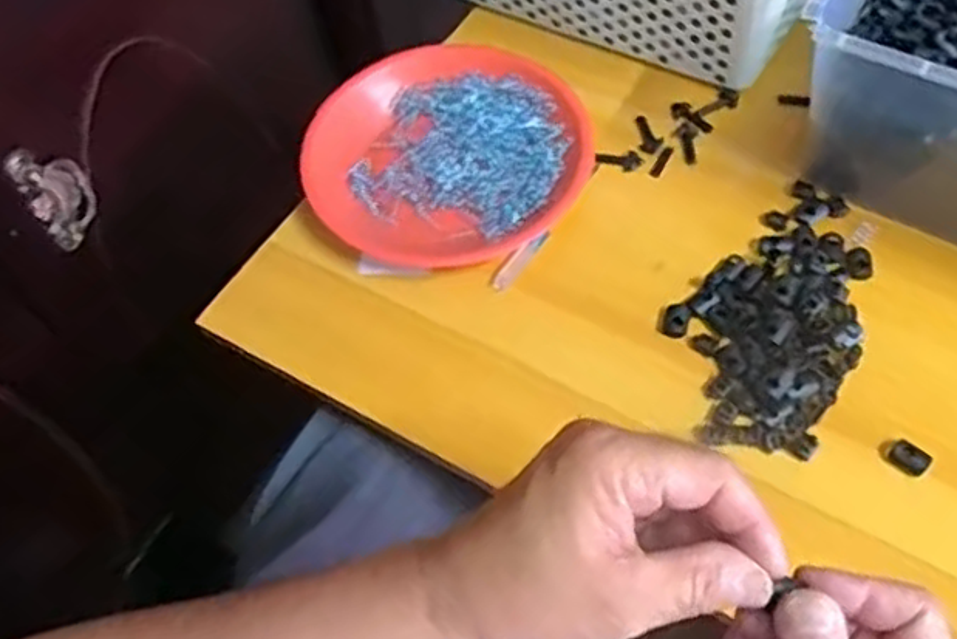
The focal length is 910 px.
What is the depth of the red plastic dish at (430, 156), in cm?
64.0
